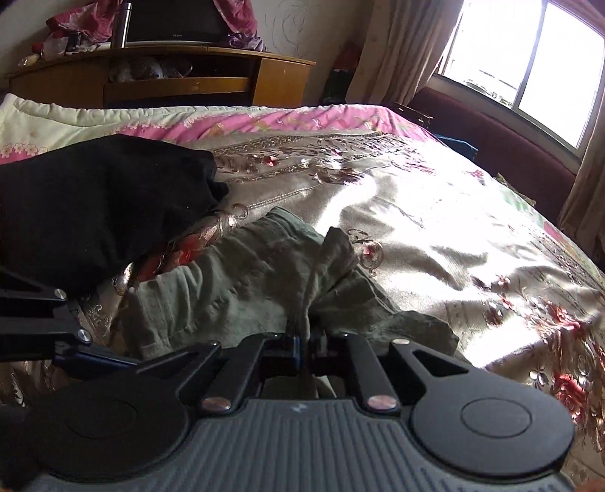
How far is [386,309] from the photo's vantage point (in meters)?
0.17

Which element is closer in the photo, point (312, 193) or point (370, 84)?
point (312, 193)

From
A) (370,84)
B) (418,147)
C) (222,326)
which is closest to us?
(222,326)

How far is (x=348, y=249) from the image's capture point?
0.18 meters

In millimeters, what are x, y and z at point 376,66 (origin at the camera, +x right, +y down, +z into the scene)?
(607, -1458, 1778)

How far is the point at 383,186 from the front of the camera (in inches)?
17.58

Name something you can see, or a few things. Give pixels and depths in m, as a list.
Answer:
- wooden cabinet [171, 84]: 0.807 m
- black garment [95, 212]: 0.206 m

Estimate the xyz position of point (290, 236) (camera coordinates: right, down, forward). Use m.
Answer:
(-0.006, -0.013, 0.214)

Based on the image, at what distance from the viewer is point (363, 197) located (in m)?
0.39

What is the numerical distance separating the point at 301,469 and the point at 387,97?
7.474 ft

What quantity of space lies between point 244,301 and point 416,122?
73.92 inches

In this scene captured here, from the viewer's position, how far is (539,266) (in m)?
0.41

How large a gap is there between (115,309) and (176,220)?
0.10 meters

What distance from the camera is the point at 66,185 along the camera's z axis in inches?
8.15

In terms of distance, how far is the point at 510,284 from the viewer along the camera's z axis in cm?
33.6

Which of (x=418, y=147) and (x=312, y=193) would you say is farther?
(x=418, y=147)

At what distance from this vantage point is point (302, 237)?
0.699ft

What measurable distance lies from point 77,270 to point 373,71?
2.30 m
